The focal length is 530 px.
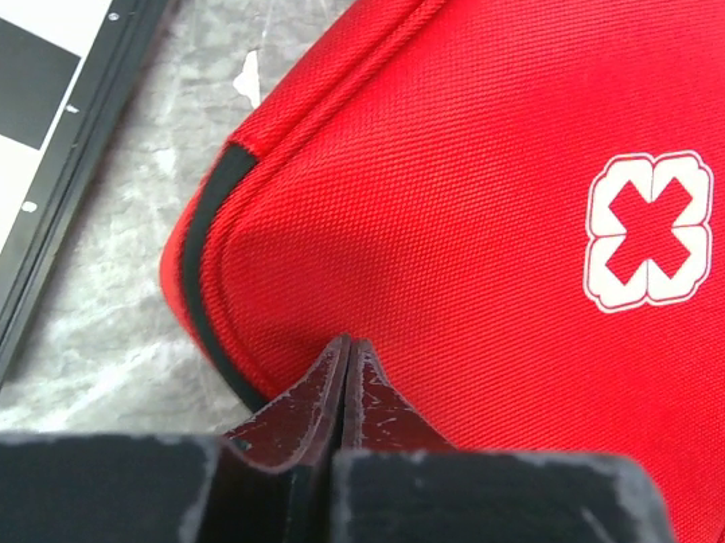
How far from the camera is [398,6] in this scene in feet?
0.509

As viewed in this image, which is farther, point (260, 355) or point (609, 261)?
point (609, 261)

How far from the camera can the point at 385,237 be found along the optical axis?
0.149 meters

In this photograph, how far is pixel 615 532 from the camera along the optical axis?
3.0cm

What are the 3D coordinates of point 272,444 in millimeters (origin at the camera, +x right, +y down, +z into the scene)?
(-13, 25, 76)

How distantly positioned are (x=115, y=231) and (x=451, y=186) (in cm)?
12.8

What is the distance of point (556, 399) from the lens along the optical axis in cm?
17.2

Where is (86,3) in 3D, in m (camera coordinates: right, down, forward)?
(-0.092, -0.090, 0.178)

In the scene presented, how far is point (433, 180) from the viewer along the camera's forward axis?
154 mm

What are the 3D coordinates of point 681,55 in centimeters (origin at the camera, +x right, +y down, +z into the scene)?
(11.7, -7.9, 19.2)

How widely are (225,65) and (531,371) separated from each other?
0.168 meters

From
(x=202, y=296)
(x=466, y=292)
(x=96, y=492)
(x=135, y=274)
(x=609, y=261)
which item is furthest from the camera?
(x=135, y=274)

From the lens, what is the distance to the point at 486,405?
16.3 cm

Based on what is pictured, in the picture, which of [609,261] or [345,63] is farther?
[609,261]

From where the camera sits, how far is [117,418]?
0.201m

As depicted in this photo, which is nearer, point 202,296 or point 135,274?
point 202,296

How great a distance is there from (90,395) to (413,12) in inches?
6.89

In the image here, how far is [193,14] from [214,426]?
0.546 feet

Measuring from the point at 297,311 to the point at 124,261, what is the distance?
94 mm

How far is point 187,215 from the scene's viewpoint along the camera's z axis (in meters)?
0.143

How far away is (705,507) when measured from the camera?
19.2cm

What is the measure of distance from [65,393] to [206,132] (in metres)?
0.113

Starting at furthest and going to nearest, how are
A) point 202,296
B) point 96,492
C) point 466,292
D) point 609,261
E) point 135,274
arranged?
point 135,274, point 609,261, point 466,292, point 202,296, point 96,492
